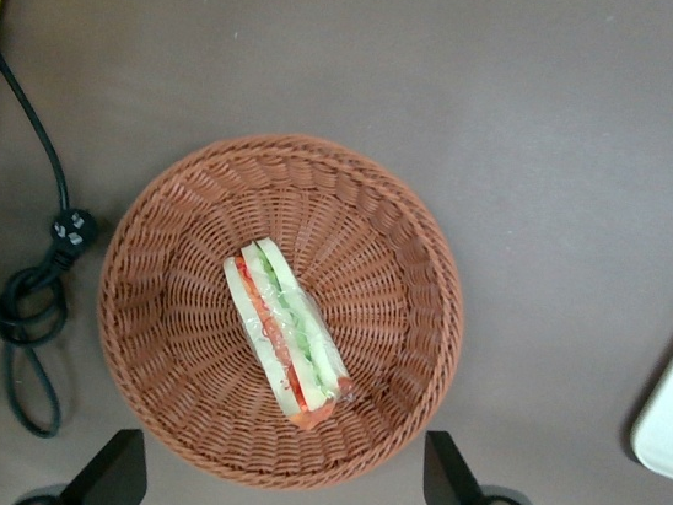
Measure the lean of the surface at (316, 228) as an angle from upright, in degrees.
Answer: ~82 degrees
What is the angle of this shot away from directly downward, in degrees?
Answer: ~7 degrees
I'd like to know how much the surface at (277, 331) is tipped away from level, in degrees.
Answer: ~41 degrees
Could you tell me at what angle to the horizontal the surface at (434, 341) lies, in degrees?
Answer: ~68 degrees
